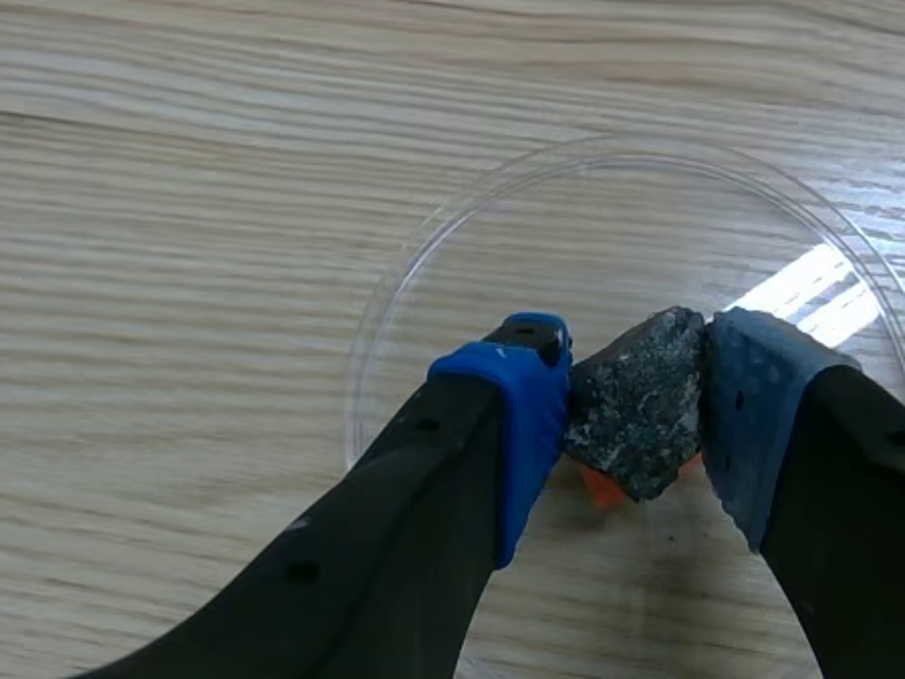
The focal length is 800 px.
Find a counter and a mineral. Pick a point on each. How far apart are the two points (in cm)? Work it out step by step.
Counter: at (140, 85), depth: about 15.0 cm
Mineral: at (635, 414), depth: about 13.6 cm
Gap in the image plane: about 11.1 cm
Depth gap = 15.0 - 13.6 = 1.4 cm
Distance = sqrt(gap in the image plane^2 + depth gap^2) = sqrt(11.1^2 + 1.4^2) = 11.2 cm
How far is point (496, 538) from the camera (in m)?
0.12
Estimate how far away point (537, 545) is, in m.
0.13
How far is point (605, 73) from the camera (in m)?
0.15
